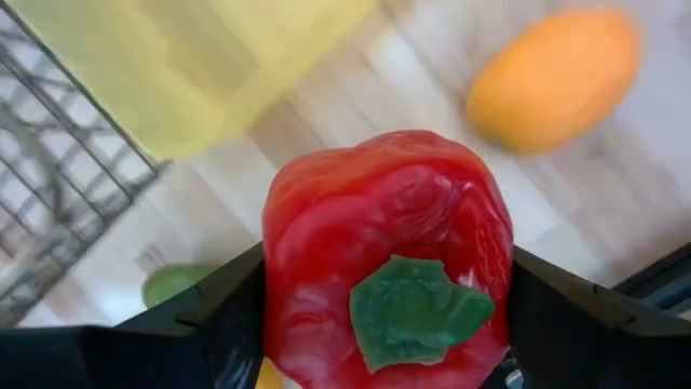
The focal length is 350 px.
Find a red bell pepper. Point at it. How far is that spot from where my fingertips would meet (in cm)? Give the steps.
Where the fingertips would meet: at (381, 256), depth ~ 10.9 cm
Red bell pepper: at (389, 259), depth ~ 7.8 cm
Forward = object depth - fingertip depth = 7.8 - 10.9 = -3.1 cm
Right of the fingertips ~ -0.1 cm
Down from the fingertips ~ -0.4 cm
Distance = sqrt(forward**2 + right**2 + down**2) = sqrt((-3.1)**2 + (-0.1)**2 + (-0.4)**2) = 3.1 cm
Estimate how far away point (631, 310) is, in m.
0.063
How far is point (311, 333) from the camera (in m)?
0.080
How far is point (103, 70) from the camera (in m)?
0.227
